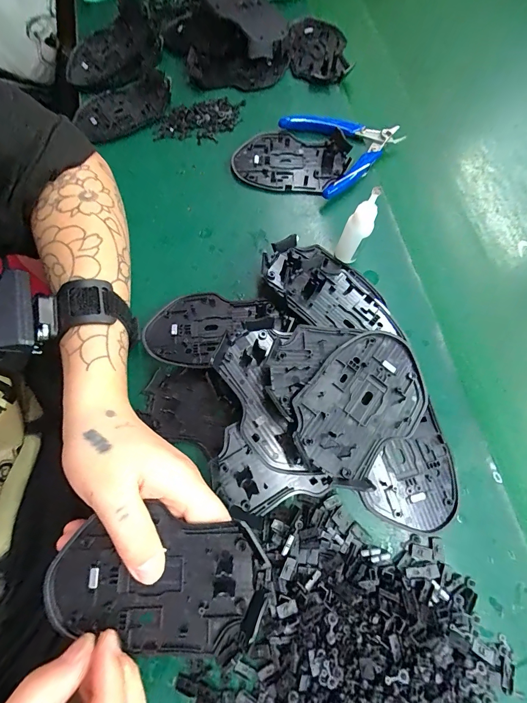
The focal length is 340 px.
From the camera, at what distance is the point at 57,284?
0.834 feet

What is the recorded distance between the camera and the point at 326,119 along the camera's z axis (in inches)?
14.04

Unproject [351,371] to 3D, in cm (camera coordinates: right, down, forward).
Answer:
(6.3, 1.4, 24.2)

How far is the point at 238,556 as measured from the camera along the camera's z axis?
7.66 inches

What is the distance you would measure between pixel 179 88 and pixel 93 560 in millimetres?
461

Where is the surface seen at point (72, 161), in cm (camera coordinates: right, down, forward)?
(-14.9, -14.9, 26.4)

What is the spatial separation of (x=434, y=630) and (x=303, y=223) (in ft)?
1.094

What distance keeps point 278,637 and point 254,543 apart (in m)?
0.083

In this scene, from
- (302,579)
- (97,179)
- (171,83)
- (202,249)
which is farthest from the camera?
(171,83)

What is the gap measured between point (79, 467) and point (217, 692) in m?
0.170

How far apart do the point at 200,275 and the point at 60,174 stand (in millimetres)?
129

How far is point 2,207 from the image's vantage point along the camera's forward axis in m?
0.248

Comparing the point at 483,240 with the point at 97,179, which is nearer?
the point at 97,179

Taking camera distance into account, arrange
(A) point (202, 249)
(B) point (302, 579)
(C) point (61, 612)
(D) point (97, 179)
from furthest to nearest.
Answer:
(A) point (202, 249)
(D) point (97, 179)
(B) point (302, 579)
(C) point (61, 612)

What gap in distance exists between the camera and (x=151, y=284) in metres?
0.307

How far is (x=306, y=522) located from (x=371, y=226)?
23.4cm

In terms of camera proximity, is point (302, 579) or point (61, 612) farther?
point (302, 579)

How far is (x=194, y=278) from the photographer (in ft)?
1.031

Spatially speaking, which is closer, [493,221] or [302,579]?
[302,579]

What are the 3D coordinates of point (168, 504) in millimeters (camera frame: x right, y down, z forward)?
(-56, 90, 199)

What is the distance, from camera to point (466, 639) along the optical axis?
217 mm

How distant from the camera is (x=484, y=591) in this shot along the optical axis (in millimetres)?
231

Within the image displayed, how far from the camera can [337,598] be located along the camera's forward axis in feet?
0.731
